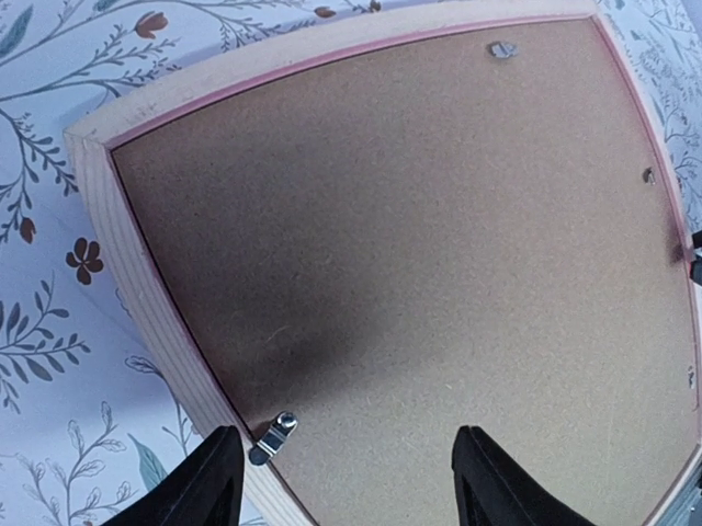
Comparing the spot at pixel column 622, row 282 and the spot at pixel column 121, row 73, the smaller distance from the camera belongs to the spot at pixel column 121, row 73.
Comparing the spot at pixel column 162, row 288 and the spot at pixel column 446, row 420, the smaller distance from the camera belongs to the spot at pixel column 162, row 288.
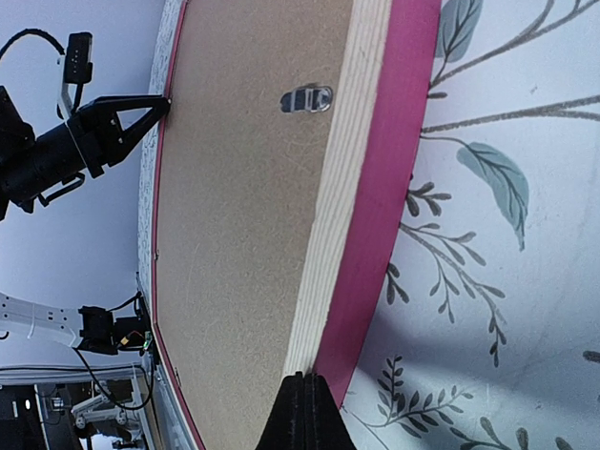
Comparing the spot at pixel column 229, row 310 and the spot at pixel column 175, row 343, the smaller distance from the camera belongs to the spot at pixel column 229, row 310.
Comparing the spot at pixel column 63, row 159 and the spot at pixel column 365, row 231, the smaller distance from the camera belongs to the spot at pixel column 365, row 231.
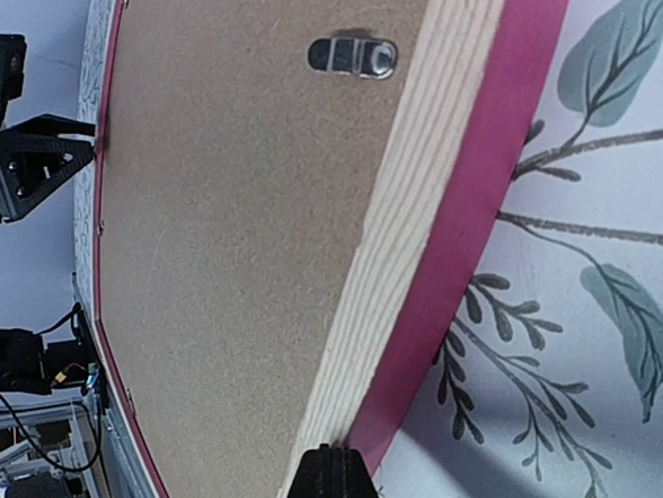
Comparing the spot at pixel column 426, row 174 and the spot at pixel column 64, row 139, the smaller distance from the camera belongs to the spot at pixel column 426, row 174.
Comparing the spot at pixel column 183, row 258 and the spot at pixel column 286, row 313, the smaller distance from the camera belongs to the spot at pixel column 286, row 313.
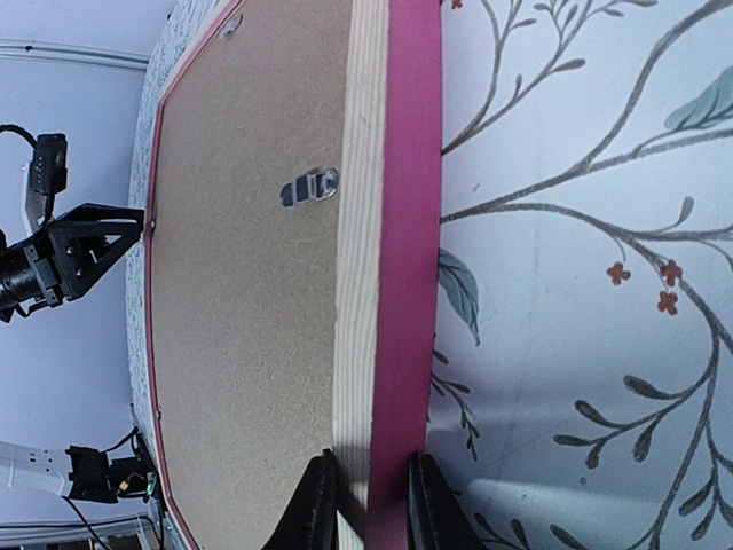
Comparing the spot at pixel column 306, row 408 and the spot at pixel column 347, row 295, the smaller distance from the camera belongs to the spot at pixel column 347, row 295.
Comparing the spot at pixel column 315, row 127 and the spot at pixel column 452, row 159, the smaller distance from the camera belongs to the spot at pixel column 452, row 159.
